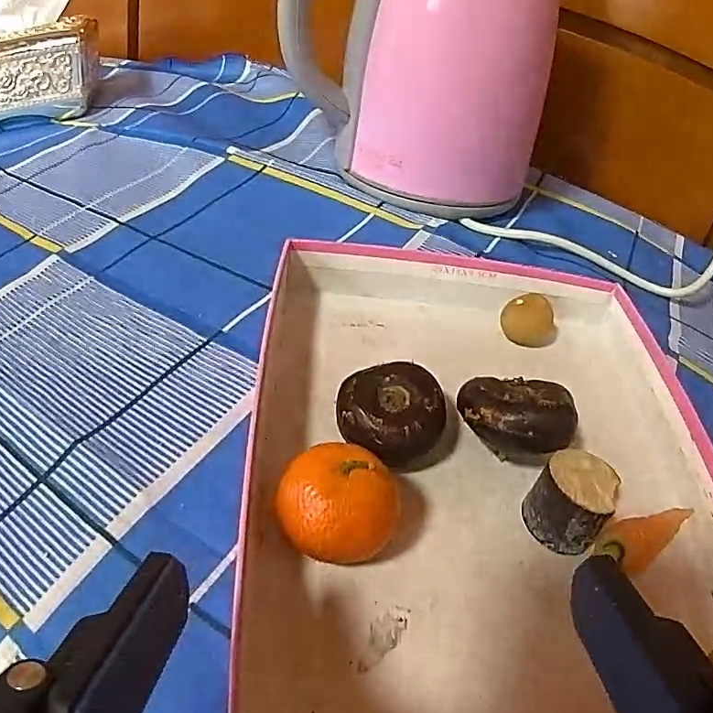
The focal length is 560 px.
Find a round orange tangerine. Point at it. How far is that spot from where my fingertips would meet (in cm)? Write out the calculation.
Where the fingertips would meet: pixel (377, 549), depth ≈ 13.1 cm
Round orange tangerine: pixel (338, 501), depth ≈ 16.7 cm
Ahead = object depth - fingertip depth = 16.7 - 13.1 = 3.6 cm
Right of the fingertips ≈ -1.2 cm
Down from the fingertips ≈ -0.5 cm
Total distance = sqrt(ahead^2 + right^2 + down^2) = sqrt(3.6^2 + (-1.2)^2 + (-0.5)^2) = 3.8 cm
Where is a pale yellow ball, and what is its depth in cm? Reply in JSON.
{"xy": [527, 318], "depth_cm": 27.8}
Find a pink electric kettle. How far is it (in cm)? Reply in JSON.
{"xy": [448, 41], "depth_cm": 29.1}
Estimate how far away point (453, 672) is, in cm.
16.5
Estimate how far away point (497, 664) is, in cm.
16.9
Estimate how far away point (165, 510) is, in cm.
19.0
